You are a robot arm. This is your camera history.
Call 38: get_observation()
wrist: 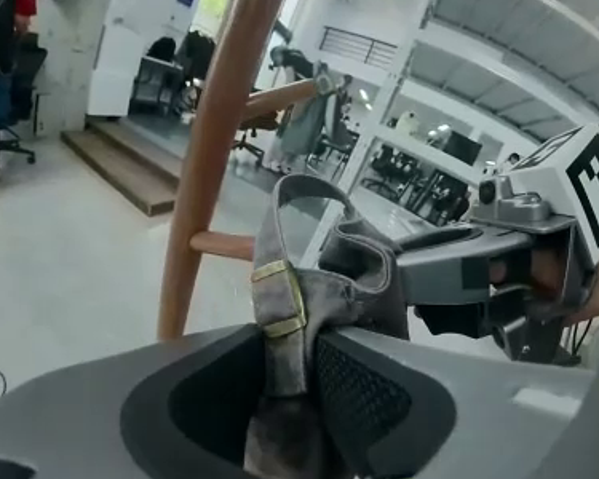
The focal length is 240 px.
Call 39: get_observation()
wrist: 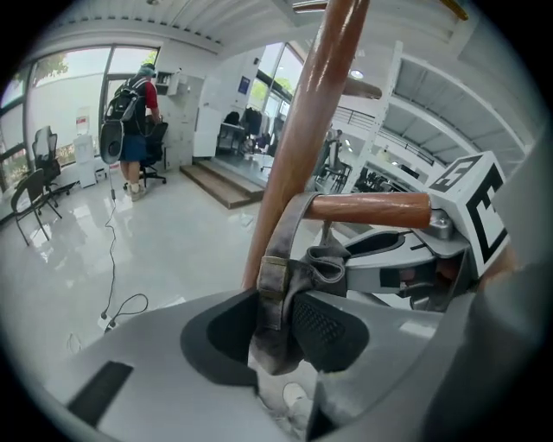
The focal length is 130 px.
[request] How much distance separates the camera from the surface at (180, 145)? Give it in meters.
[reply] 2.019 m from the camera.
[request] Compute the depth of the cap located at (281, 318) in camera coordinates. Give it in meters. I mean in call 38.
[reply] Approximately 0.108 m.
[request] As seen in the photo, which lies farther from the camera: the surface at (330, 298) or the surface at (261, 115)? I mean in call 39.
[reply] It's the surface at (261, 115).
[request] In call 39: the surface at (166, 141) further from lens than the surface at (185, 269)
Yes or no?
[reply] yes
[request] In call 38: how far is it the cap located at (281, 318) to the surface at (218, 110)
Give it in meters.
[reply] Roughly 0.139 m in a straight line.
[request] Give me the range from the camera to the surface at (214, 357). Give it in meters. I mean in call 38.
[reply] Depth: 0.080 m.
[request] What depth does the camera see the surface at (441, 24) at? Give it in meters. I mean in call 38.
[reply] 1.019 m from the camera.
